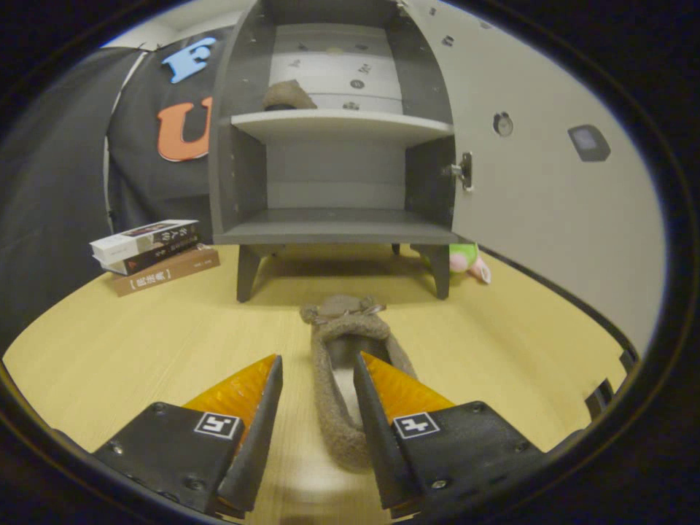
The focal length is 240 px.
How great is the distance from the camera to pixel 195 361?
0.21 metres

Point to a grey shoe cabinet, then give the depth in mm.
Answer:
(337,227), 330 mm

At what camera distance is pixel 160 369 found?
185mm

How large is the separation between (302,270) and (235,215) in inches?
8.30

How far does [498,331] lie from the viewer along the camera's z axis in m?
0.30

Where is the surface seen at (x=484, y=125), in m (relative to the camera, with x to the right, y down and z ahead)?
(0.179, -0.197, 0.216)

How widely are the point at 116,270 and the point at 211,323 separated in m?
0.30

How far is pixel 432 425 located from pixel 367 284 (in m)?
0.38

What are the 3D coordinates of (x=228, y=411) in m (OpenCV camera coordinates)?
(-0.049, 0.074, 0.073)

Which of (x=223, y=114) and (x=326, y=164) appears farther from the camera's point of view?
(x=326, y=164)

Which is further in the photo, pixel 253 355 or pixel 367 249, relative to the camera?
pixel 367 249

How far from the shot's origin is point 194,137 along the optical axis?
571mm

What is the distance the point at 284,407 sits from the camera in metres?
0.18

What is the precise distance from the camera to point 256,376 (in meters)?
0.11

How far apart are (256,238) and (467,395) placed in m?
0.33

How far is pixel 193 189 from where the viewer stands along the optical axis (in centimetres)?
63.0

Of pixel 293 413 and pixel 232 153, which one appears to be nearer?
pixel 293 413

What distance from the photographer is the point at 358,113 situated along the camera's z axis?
271mm

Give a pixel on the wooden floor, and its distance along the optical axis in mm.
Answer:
(133, 350), 199 mm
